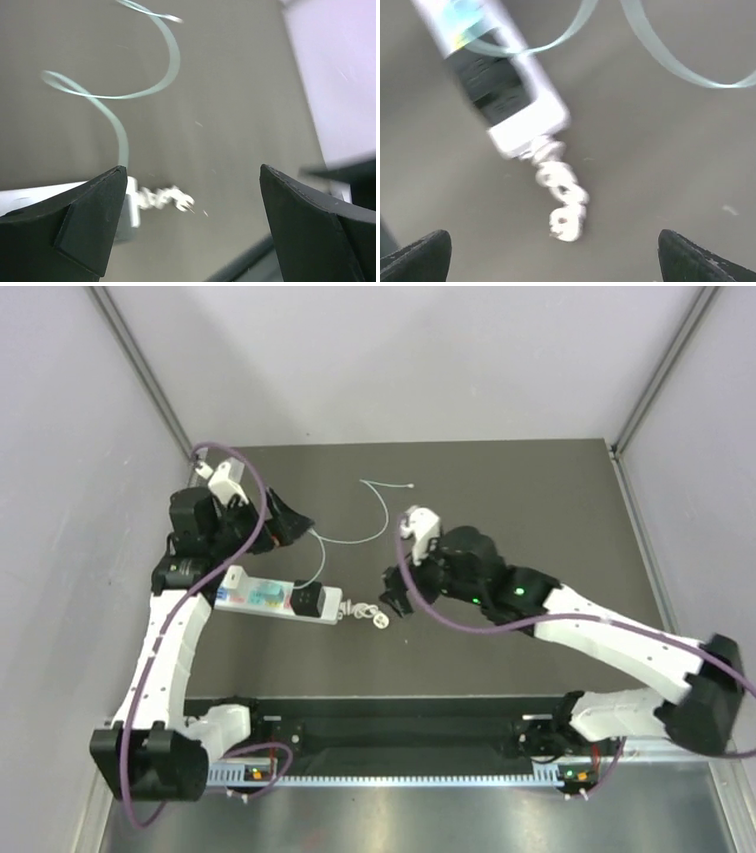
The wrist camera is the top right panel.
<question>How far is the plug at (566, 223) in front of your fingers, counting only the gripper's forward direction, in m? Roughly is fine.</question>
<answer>0.12 m along the approach axis.</answer>
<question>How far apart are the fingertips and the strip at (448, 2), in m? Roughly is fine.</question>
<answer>Distance is 0.39 m.</answer>
